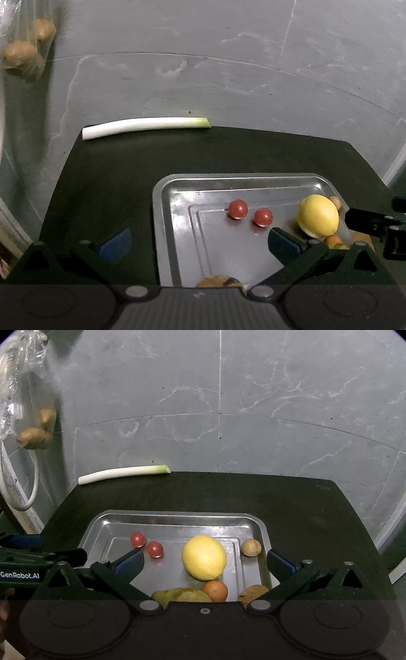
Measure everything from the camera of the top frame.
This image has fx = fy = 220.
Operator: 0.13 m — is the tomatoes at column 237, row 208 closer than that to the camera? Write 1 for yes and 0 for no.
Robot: 0
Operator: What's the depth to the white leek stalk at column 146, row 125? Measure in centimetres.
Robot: 36.9 cm, roughly.
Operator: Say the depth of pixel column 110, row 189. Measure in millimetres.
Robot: The camera is 265 mm from pixel column 110, row 189.
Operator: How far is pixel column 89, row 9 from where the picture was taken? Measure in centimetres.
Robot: It's roughly 23.6 cm from the lens.
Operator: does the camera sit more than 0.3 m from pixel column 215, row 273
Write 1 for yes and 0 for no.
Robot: 0
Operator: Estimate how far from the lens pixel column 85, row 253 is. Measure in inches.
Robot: Depth: 3.1 in.
